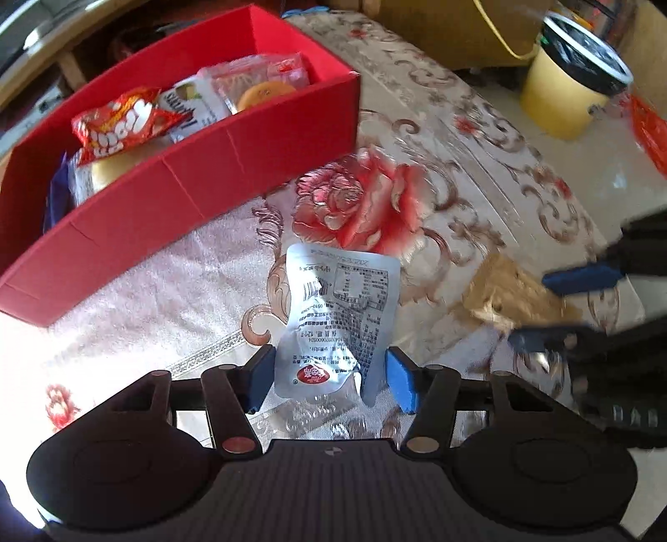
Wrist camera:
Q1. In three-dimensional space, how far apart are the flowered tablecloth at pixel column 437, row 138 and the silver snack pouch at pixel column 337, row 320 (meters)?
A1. Around 0.167 m.

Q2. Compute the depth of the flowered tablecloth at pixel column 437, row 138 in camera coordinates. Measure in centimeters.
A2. About 21.5 cm from the camera.

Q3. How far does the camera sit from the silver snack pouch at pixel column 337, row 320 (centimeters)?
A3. Roughly 14.8 cm from the viewpoint.

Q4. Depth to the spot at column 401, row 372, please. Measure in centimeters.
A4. Around 11.4 cm.

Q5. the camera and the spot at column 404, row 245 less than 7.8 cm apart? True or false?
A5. False

